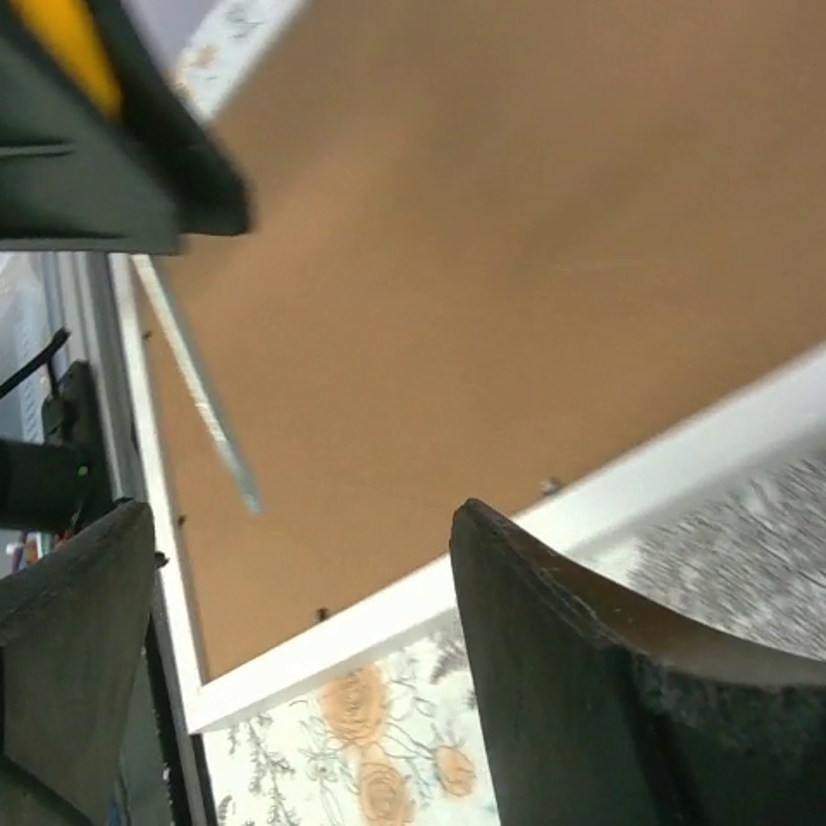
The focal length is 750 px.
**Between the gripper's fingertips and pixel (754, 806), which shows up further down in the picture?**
pixel (754, 806)

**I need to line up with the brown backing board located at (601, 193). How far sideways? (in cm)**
right by 10.3 cm

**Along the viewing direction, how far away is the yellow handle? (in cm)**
17.9 cm

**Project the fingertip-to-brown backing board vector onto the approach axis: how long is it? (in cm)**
14.4 cm

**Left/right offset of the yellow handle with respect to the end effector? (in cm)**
left by 5.8 cm

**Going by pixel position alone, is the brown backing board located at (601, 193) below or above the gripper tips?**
above

